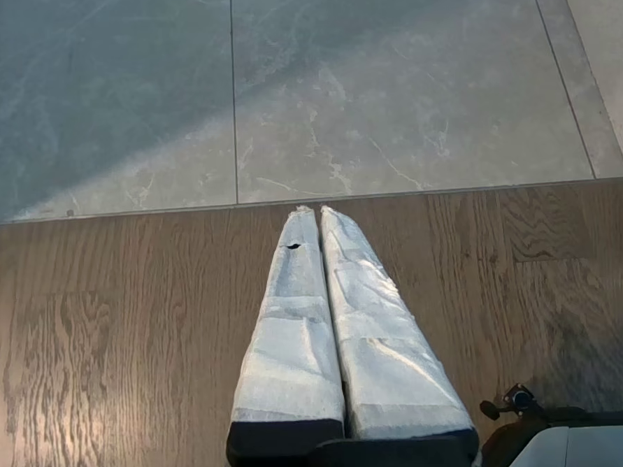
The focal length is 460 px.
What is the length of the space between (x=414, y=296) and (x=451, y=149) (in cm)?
27.7

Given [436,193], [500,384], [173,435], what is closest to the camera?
[173,435]

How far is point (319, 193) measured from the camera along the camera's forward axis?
0.779 m

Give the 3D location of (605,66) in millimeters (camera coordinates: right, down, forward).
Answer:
(517, -296, 850)

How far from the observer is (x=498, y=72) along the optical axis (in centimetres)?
88.5

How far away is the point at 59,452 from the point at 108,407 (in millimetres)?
89

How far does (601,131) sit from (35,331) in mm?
1014

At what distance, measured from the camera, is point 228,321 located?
693 millimetres

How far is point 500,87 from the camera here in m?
0.873

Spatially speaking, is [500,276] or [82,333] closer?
[82,333]

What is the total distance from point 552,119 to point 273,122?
0.500 meters

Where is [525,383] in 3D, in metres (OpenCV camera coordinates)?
(0.313, 0.222, 0.687)

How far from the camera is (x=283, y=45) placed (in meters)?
0.891

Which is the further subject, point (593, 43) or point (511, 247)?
point (593, 43)

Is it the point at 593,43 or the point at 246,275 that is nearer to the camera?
the point at 246,275

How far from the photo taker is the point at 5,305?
67.9cm

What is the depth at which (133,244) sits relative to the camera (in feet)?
2.385

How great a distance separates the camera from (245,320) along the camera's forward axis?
2.278ft

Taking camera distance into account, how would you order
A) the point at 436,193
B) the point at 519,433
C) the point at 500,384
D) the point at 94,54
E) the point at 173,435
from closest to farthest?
the point at 519,433 → the point at 173,435 → the point at 500,384 → the point at 436,193 → the point at 94,54

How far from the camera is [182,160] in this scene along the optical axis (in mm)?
789

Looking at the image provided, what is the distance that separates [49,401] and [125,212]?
1.036 feet

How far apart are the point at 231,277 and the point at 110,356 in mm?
219

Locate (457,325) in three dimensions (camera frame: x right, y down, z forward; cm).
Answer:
(22.1, 14.2, 71.1)
